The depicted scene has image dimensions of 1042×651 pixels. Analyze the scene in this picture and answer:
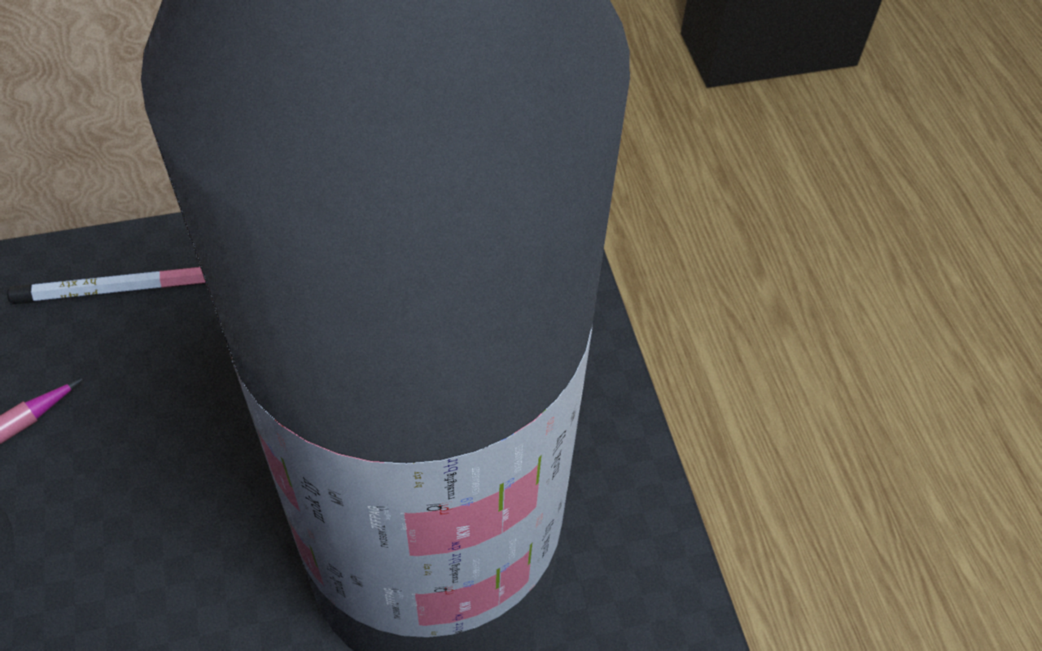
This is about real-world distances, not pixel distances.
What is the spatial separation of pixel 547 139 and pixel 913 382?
118.5 cm

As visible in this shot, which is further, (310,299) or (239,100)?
(310,299)

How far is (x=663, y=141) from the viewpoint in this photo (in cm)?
147.2

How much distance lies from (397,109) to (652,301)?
117.0 centimetres

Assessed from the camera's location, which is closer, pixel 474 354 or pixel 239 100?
pixel 239 100

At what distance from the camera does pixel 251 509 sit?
39.4cm

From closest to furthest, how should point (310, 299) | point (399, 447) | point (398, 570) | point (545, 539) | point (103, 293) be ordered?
1. point (310, 299)
2. point (399, 447)
3. point (398, 570)
4. point (545, 539)
5. point (103, 293)

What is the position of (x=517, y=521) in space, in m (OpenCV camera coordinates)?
(-0.001, 0.051, 0.282)

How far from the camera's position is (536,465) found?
0.263 m

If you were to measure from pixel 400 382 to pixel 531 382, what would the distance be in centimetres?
3.2

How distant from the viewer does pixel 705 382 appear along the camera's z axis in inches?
49.36

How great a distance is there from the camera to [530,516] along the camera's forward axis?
0.287 meters

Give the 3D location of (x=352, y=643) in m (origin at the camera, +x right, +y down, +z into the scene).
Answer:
(-0.056, 0.106, 0.359)

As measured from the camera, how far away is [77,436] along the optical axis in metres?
0.409

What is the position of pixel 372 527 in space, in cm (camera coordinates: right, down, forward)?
(-3.7, 5.0, 26.4)

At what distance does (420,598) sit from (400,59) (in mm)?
185

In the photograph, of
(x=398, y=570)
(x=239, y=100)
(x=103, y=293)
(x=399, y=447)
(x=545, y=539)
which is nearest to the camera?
(x=239, y=100)

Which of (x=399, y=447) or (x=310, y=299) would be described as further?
(x=399, y=447)

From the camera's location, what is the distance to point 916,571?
1.129 metres

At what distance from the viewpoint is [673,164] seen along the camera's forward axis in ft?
4.751

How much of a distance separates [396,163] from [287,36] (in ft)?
0.080

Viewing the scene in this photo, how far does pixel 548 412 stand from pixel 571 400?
0.048 feet

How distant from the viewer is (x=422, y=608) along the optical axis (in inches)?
12.13
